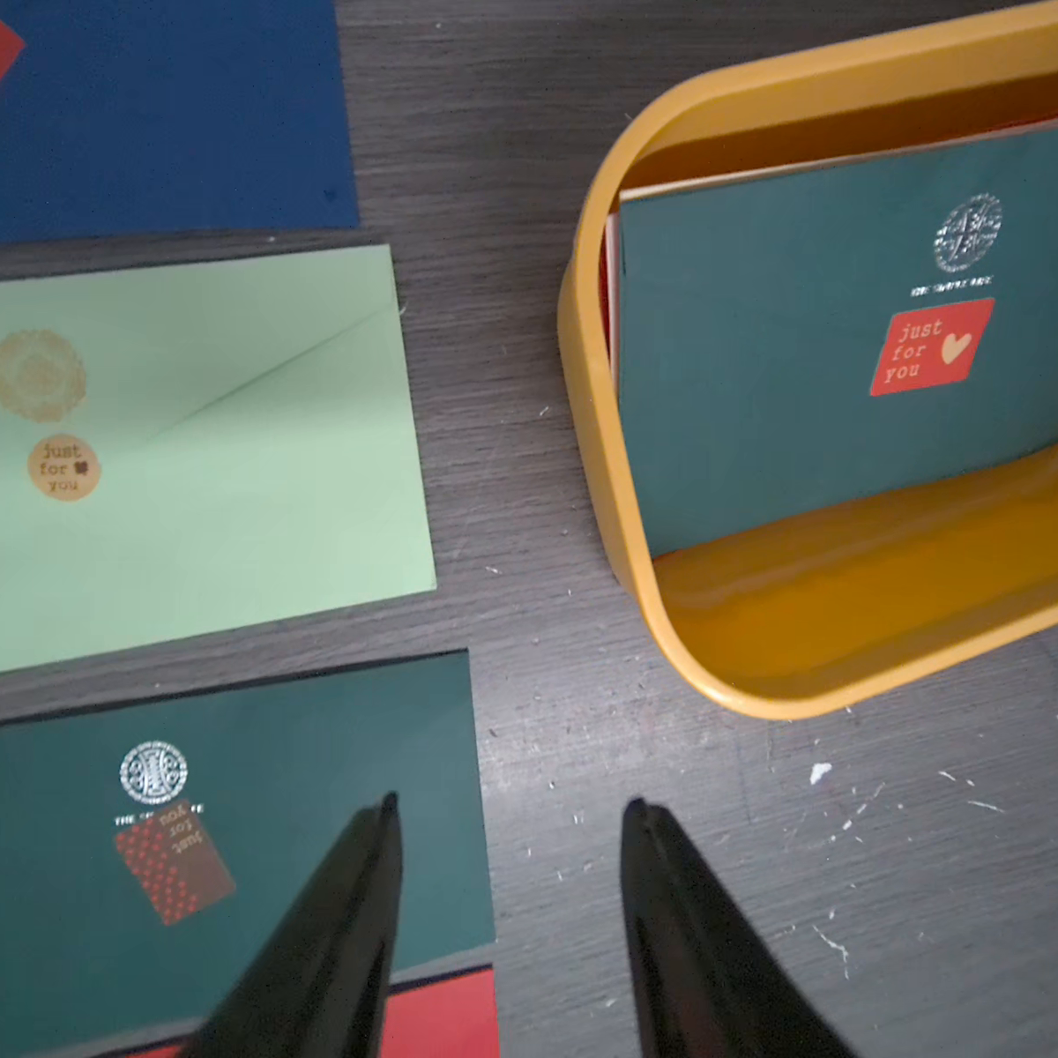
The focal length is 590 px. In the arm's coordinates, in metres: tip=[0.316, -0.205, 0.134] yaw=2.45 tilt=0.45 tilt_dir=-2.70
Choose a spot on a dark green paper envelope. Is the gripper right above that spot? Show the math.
Dark green paper envelope: at (770, 270)
Spot straight below the gripper: (430, 641)
Error right in the picture ≈ 0.087 m
Error up in the picture ≈ 0.106 m
Picture right, in the arm's axes = (cos(yaw), sin(yaw)) = (cos(2.45), sin(2.45)) = (-0.770, 0.638)
Picture up, in the arm's axes = (-sin(yaw), cos(yaw)) = (-0.638, -0.770)
Move = error right × picture right + error up × picture up = 0.087 × (-0.770, 0.638) + 0.106 × (-0.638, -0.770) = (-0.135, -0.026) m
Target = tip + move = (0.316, -0.205) + (-0.135, -0.026) = (0.181, -0.231) m
Length of the move = √((-0.135)² + (-0.026)²) = 0.137 m
Lined up (within 0.02 m)? 0.137 ≥ 0.02, so no
